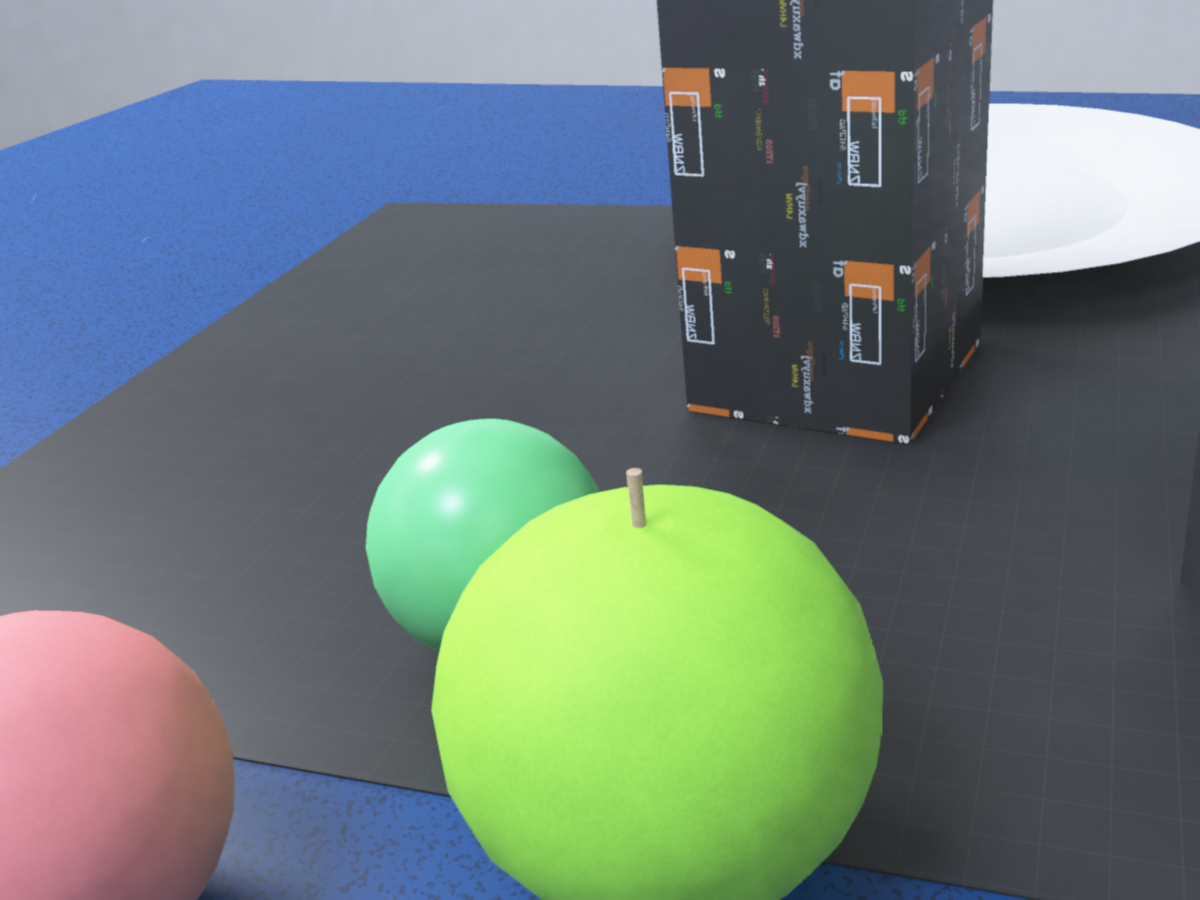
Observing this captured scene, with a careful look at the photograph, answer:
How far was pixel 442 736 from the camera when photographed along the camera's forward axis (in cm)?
22.6

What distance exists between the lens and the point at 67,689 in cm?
22.0

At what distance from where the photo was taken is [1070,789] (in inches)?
10.32

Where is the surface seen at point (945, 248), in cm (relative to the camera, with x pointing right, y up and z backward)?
(10.2, 6.0, -39.3)

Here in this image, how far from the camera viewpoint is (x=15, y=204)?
738mm

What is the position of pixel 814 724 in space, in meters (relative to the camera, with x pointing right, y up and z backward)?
(0.034, -0.043, -0.209)

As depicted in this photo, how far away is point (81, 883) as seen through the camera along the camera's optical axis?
0.21 meters

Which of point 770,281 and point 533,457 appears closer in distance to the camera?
point 533,457

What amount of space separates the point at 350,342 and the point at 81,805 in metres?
0.31

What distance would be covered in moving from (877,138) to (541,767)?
8.46 inches

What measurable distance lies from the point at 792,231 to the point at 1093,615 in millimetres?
136

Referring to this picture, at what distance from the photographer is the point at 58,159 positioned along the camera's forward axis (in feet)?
2.70

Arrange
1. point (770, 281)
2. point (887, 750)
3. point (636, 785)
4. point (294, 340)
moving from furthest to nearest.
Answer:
point (294, 340), point (770, 281), point (887, 750), point (636, 785)

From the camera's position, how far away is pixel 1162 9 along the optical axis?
2.66m

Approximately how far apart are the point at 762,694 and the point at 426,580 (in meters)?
0.10

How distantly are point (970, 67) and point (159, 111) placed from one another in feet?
2.25

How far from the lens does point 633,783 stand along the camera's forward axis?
0.20 meters

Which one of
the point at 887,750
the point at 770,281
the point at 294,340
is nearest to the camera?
the point at 887,750

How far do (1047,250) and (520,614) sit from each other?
14.24 inches

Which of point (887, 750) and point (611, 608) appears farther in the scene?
point (887, 750)

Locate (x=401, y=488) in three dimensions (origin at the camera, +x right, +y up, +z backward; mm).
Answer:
(-44, -9, -295)

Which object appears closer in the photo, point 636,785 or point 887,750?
point 636,785

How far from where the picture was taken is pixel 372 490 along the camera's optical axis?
400 mm
